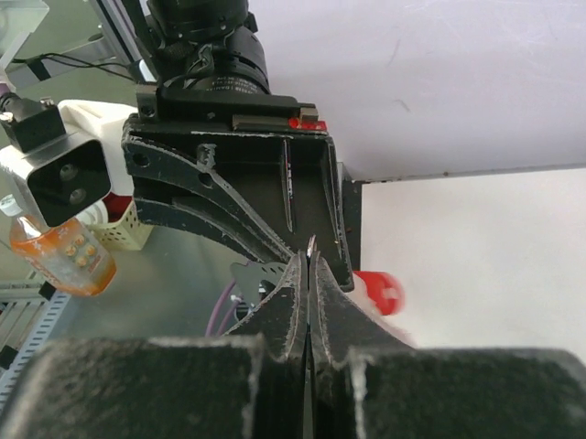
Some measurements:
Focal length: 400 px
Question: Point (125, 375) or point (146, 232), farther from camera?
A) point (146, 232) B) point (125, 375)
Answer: A)

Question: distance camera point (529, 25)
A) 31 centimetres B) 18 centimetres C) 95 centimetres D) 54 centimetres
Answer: D)

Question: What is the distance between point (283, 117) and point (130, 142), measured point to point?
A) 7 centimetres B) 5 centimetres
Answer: A)

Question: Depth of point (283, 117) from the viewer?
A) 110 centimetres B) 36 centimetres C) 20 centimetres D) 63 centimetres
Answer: C)

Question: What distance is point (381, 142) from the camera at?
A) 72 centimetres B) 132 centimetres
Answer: A)

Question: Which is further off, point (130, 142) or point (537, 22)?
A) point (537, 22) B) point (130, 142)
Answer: A)

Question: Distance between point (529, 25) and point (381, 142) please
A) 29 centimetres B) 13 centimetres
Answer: A)

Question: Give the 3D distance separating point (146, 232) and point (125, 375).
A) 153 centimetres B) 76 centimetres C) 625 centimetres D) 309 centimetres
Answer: B)

